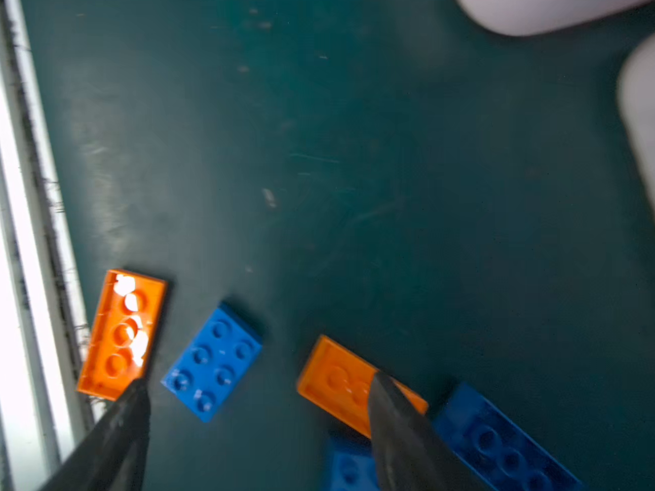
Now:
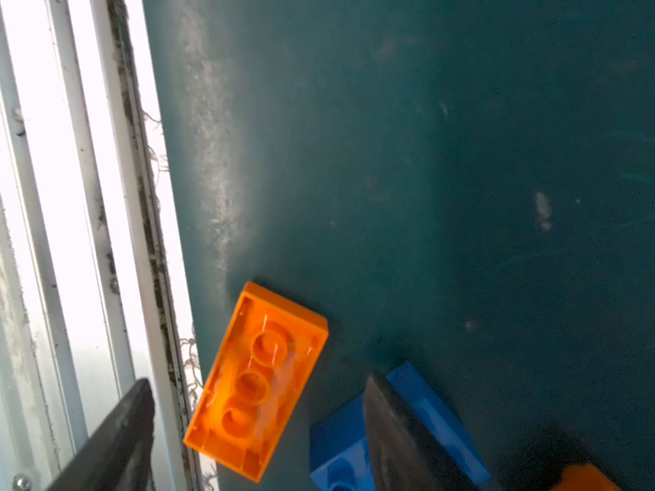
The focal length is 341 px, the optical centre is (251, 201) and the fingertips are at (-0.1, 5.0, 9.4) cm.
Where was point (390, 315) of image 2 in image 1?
[204, 272]
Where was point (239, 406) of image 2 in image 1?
[115, 351]
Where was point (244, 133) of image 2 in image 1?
[111, 179]
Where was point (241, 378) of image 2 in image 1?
[114, 331]
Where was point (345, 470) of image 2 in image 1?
[183, 371]
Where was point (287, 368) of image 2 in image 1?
[144, 315]
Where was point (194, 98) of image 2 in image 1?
[79, 164]
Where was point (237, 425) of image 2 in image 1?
[115, 365]
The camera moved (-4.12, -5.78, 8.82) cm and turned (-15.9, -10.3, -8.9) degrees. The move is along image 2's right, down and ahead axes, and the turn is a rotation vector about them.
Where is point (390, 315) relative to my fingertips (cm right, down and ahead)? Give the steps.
Same point in image 1: (204, 272)
Lens distortion: small
With the camera's turn undone = (204, 272) rotated by (15.9, 10.3, 8.9) degrees = (263, 173)
Disparity in y = 173 − 315 = -142 px
Pixels from centre = 173 − 201 = -28 px
Depth = (focal length × move down − pixels from centre × move ahead) ÷ disparity = (341 × (-5.78) − (-28) × 8.82) ÷ (-142) = (-1970.98 − (-246.96)) ÷ (-142) = -1724.02 ÷ (-142) = 12.1 cm
Right of the camera ≈ 5.0 cm
Down from the camera ≈ 3.8 cm
From the fingertips = (right, down, depth) − fingertips = (5.0, 3.8, 12.1) − (-0.1, 5.0, 9.4) = (5.1, -1.2, 2.7) cm
If I closed now, would that point be between the fingertips? no
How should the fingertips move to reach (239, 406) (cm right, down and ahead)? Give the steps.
Same point in image 1: (115, 351)
Lens distortion: small
With the camera's turn undone = (115, 351) rotated by (15.9, 10.3, 8.9) degrees = (177, 228)
Disparity in y = 228 − 406 = -178 px
Pixels from centre = 228 − 201 = 27 px
Depth = (focal length × move down − pixels from centre × move ahead) ÷ disparity = (341 × (-5.78) − 27 × 8.82) ÷ (-178) = (-1970.98 − 238.14) ÷ (-178) = -2209.12 ÷ (-178) = 12.4 cm
Right of the camera ≈ -0.4 cm
Down from the camera ≈ 7.0 cm
From the fingertips = (right, down, depth) − fingertips = (-0.4, 7.0, 12.4) − (-0.1, 5.0, 9.4) = (-0.3, 2.0, 3.0) cm
If I closed now, would that point be between the fingertips? no
